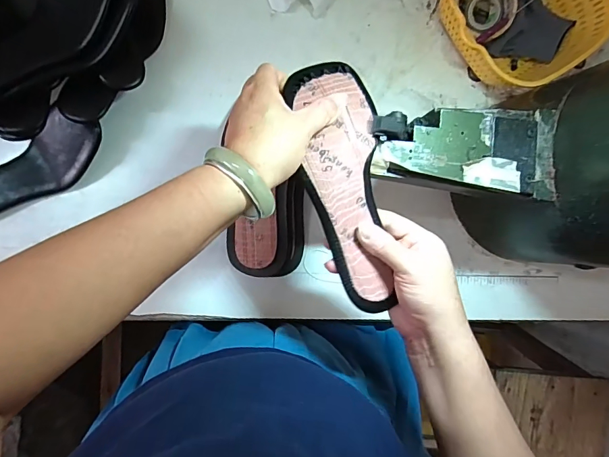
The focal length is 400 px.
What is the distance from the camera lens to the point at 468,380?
0.316m

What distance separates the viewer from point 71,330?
23.8 cm

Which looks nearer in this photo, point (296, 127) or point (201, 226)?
point (201, 226)

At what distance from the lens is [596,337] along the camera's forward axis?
91.4 cm

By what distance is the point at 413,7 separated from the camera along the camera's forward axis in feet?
1.830

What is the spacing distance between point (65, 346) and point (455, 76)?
565 millimetres

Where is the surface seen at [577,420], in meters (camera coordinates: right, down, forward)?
(0.529, 0.372, 0.767)

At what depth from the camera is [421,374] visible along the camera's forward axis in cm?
34.6

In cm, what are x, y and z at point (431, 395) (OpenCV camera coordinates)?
(10.9, 14.3, 33.8)

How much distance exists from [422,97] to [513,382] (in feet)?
1.860

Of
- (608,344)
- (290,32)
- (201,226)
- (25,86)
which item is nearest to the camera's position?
(201,226)

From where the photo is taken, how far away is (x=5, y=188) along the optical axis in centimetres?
48.6

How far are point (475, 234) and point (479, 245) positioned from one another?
16 millimetres

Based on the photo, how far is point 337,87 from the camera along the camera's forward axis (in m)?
0.370

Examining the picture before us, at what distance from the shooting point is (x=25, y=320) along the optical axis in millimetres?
221

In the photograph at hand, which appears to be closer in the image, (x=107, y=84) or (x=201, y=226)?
(x=201, y=226)

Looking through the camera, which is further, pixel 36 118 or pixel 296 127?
pixel 36 118

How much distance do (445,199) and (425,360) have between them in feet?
0.931

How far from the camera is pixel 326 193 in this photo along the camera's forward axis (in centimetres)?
34.8

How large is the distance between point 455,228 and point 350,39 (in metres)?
0.301

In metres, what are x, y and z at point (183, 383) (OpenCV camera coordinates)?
(-0.101, 0.130, 0.332)

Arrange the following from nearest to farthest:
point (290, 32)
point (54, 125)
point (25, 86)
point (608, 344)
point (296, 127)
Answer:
point (296, 127) → point (25, 86) → point (54, 125) → point (290, 32) → point (608, 344)

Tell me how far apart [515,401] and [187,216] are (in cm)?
76.2
